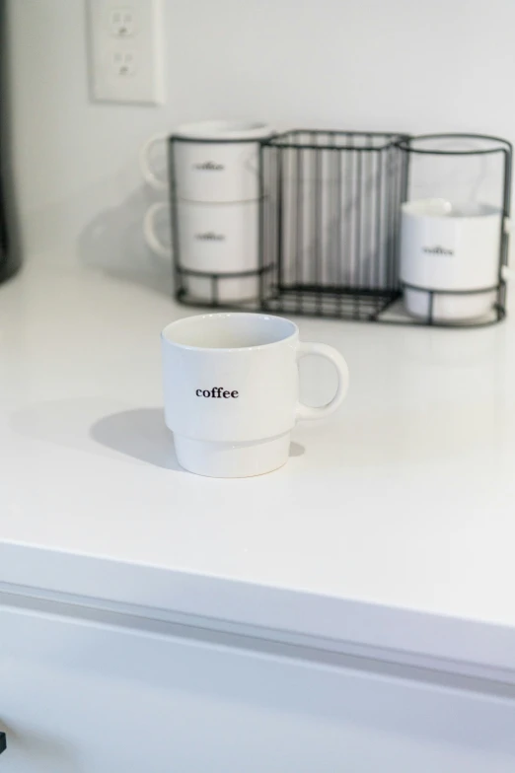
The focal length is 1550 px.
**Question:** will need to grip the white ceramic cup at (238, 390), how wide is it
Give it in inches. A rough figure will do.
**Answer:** 4 in

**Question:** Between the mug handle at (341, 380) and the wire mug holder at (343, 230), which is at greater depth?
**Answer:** the wire mug holder

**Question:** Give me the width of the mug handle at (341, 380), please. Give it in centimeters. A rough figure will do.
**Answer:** 4 cm

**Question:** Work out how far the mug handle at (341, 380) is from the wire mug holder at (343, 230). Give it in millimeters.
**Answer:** 462 mm

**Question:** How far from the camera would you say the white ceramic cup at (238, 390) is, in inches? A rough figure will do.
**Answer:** 38 in

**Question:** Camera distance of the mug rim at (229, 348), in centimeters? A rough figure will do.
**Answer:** 101 cm

